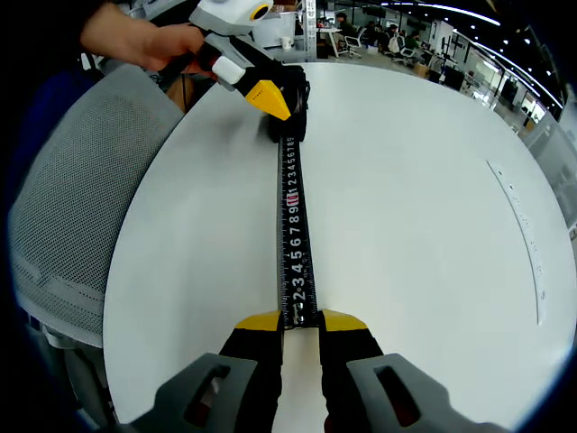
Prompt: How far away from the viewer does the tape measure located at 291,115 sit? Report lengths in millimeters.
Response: around 184 millimetres

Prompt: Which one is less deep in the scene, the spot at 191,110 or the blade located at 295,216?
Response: the blade located at 295,216

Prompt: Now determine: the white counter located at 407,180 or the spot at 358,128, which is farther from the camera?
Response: the spot at 358,128

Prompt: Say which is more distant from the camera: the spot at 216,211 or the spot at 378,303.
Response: the spot at 216,211

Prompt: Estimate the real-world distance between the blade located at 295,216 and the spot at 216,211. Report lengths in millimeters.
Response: around 81 millimetres

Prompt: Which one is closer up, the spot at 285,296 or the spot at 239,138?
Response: the spot at 285,296

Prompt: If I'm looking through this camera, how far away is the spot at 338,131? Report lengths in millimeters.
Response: around 228 millimetres

